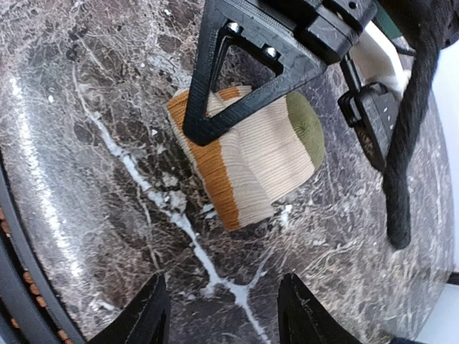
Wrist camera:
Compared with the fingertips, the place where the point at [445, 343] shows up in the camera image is lower.
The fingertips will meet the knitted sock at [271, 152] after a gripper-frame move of 3.3 cm to the right, 2.7 cm up and 9.4 cm forward.
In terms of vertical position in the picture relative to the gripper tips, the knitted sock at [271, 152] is further up.
